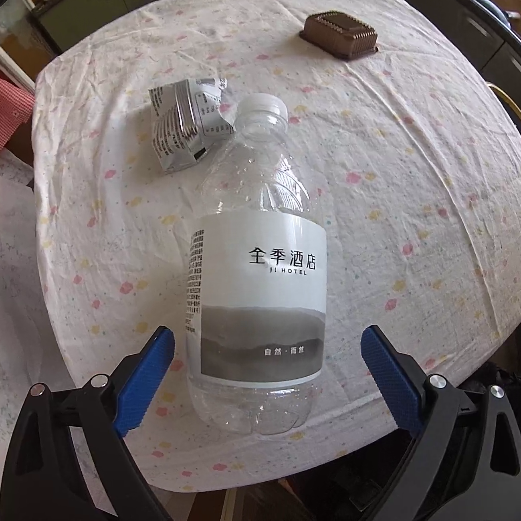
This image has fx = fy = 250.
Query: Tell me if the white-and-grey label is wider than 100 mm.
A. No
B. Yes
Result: A. No
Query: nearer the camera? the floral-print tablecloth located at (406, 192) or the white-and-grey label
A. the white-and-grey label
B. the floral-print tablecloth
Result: A. the white-and-grey label
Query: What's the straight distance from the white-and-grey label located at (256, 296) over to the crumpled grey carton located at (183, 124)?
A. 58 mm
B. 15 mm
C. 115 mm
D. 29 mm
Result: C. 115 mm
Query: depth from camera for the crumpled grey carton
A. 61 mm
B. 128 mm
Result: B. 128 mm
